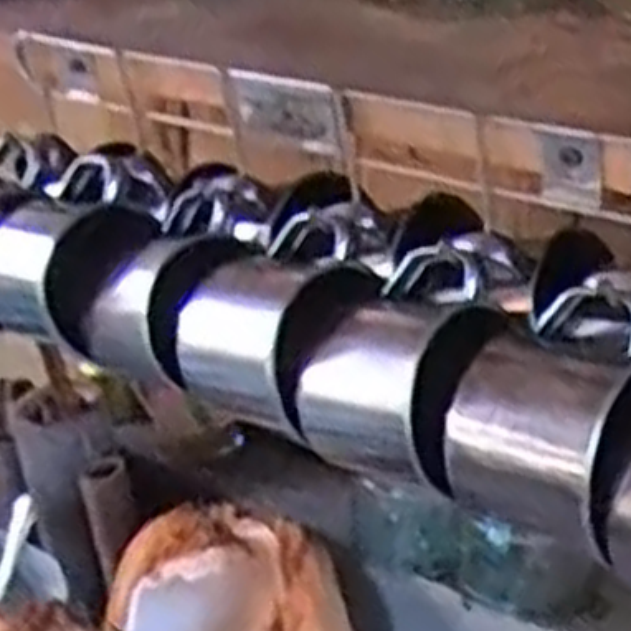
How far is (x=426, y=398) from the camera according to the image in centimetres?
44.0

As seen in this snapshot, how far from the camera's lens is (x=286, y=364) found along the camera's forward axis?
49.3cm

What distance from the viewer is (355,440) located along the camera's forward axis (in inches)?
20.04

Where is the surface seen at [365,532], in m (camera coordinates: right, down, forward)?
(0.030, 0.125, 0.754)

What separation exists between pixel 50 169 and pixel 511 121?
273mm

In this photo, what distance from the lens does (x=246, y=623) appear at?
0.80 m

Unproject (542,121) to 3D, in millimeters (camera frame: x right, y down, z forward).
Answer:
(81, -69, 454)

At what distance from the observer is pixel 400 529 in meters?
0.74

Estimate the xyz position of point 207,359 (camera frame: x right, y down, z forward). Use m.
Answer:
(-0.043, 0.017, 0.528)

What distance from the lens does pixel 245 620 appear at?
801 mm

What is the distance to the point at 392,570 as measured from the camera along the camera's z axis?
756mm

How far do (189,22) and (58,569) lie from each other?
0.42m

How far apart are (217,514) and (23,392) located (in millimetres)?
173

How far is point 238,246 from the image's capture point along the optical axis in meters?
0.55

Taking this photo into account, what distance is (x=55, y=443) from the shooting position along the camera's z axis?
0.84 m

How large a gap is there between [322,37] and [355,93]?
0.09 metres

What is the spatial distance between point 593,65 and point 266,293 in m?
0.16
